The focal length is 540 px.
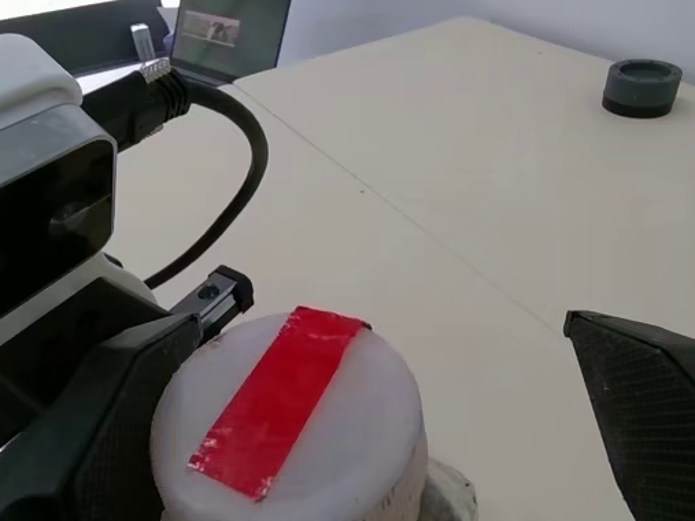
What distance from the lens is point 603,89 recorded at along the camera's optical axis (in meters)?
0.612

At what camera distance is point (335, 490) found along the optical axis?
0.071 meters

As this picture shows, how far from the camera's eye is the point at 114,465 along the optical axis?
0.062 metres

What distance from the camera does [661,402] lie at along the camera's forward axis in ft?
0.239

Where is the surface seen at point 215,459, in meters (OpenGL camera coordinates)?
(-0.018, -0.028, -0.074)

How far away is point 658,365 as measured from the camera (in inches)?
2.90

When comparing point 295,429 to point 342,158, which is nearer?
point 295,429

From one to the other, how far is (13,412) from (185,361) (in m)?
0.058

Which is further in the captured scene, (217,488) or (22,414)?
(22,414)

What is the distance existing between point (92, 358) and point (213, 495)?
0.083 feet

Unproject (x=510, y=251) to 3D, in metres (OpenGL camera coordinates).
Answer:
(0.118, 0.006, -0.393)

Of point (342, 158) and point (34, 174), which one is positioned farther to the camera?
point (342, 158)

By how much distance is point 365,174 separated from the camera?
0.496 metres

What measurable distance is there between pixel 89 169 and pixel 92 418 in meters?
0.060

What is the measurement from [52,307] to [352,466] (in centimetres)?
9.2

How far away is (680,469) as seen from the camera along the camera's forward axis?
0.225ft

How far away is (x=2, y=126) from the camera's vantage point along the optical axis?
3.60 inches

